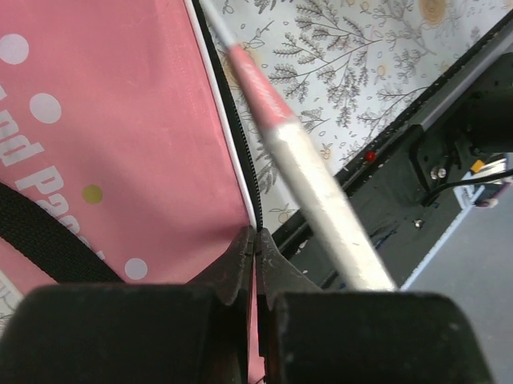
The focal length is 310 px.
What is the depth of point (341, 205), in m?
0.162
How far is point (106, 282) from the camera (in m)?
0.154
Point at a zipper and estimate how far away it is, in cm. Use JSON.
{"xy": [232, 115], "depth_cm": 13.8}
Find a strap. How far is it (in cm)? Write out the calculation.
Position in the image: (29, 228)
Edges: (35, 264), (65, 227)
Span in the image = √((65 - 35)² + (264 - 227)²) = 48 px
Real span ≈ 2.3 cm
Depth = focal length × real span / span in the image = 310 × 2.3 / 48 = 14.9 cm
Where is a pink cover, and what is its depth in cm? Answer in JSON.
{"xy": [113, 142], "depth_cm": 13.9}
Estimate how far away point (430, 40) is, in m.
0.302
